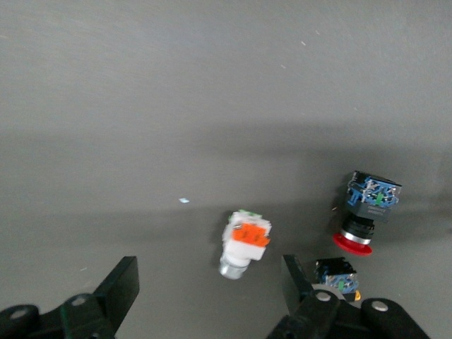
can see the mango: No
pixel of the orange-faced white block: (245, 244)
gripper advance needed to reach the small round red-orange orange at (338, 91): Not in frame
